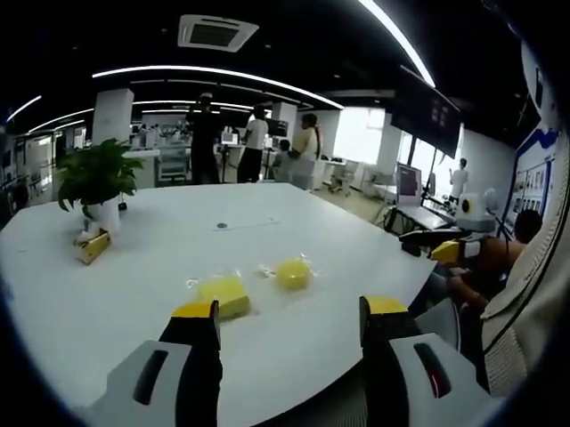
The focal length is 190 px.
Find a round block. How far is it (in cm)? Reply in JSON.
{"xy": [293, 273], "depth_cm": 43.6}
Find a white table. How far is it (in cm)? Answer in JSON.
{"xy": [134, 268], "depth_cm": 35.9}
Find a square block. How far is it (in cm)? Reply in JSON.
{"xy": [223, 292], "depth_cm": 33.4}
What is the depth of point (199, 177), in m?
2.821
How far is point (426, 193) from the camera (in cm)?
161.7
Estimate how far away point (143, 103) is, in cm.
381.7
